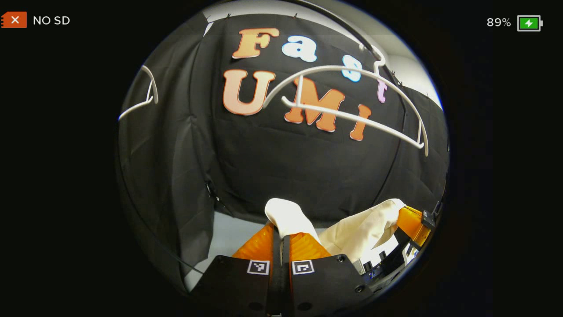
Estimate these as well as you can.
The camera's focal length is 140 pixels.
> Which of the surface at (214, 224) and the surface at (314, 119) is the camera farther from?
The surface at (214, 224) lies farther out.
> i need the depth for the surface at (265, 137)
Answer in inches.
About 31.6 inches.
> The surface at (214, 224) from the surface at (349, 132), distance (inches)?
Roughly 53.9 inches in a straight line.
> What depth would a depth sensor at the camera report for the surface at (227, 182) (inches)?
Maybe 37.4 inches.
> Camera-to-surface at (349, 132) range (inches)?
31.4 inches.
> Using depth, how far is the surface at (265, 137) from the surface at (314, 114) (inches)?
12.6 inches or so.
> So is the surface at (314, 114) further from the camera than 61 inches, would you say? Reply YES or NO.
NO.
